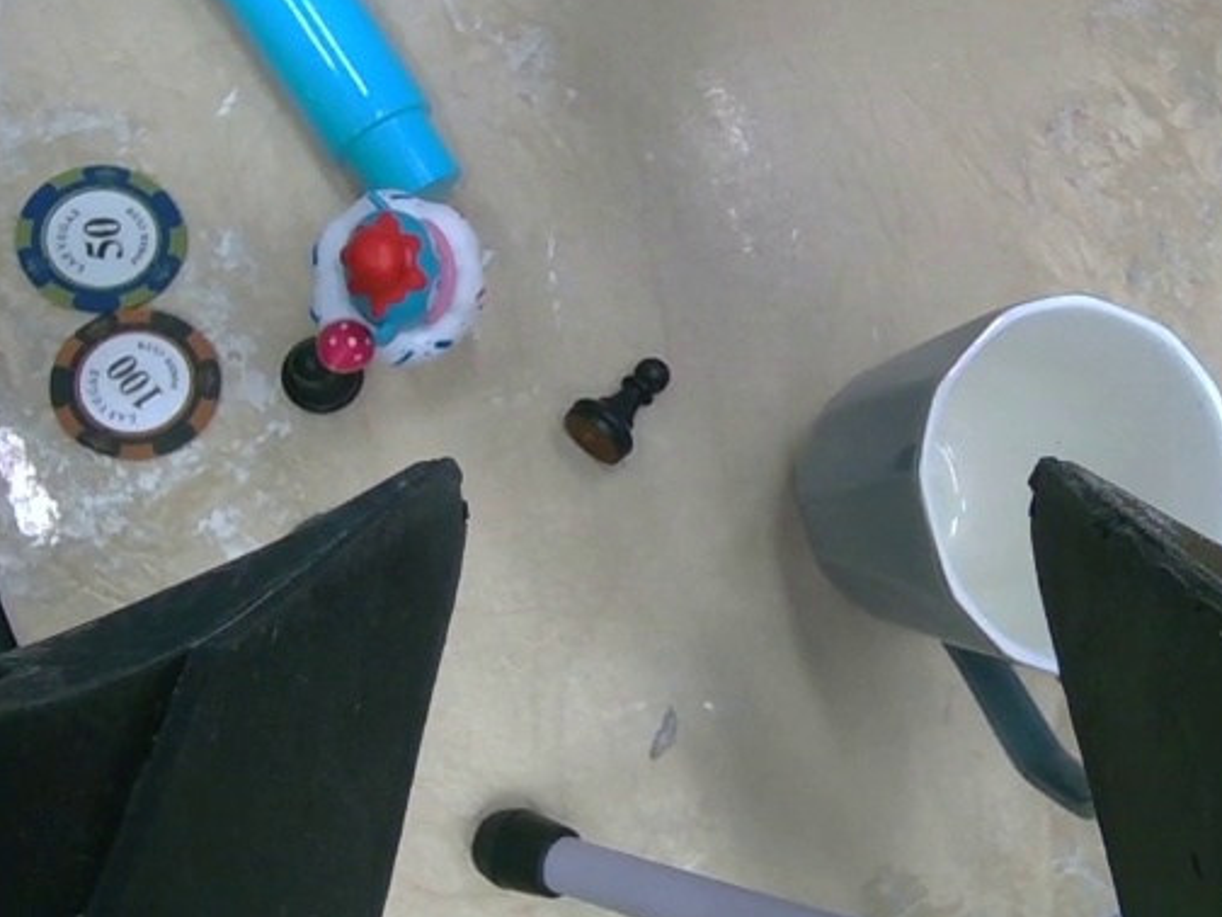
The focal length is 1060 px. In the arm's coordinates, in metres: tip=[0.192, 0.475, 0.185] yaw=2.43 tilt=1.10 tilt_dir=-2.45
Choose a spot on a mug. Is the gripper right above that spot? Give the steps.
Mug: at (1065, 379)
Where the gripper would land: (571, 589)
Offset right in the image ≈ 0.103 m
Offset up in the image ≈ 0.046 m
Image right, in the arm's axes = (cos(yaw), sin(yaw)) = (cos(2.43), sin(2.43)) = (-0.757, 0.653)
Image up, in the arm's axes = (-sin(yaw), cos(yaw)) = (-0.653, -0.757)
Move = offset right · image right + offset up · image up = 0.103 · (-0.757, 0.653) + 0.046 · (-0.653, -0.757) = (-0.108, 0.032) m
Goal = tip + move = (0.192, 0.475) + (-0.108, 0.032) = (0.084, 0.507) m
Length of the move = √((-0.108)² + 0.032²) = 0.113 m
Lined up (within 0.02 m)? 0.113 ≥ 0.02, so no
